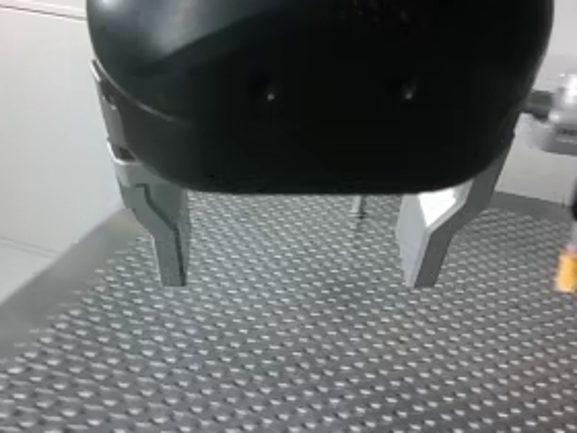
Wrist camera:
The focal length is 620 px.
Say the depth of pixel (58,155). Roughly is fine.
Pixel (58,155) sits about 162cm away.
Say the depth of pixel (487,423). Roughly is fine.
Pixel (487,423) sits about 47cm away.
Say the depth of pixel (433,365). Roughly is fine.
Pixel (433,365) sits about 52cm away.
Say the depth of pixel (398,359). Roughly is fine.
Pixel (398,359) sits about 52cm away.
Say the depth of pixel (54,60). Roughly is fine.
Pixel (54,60) sits about 149cm away.
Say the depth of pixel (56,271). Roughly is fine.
Pixel (56,271) sits about 58cm away.
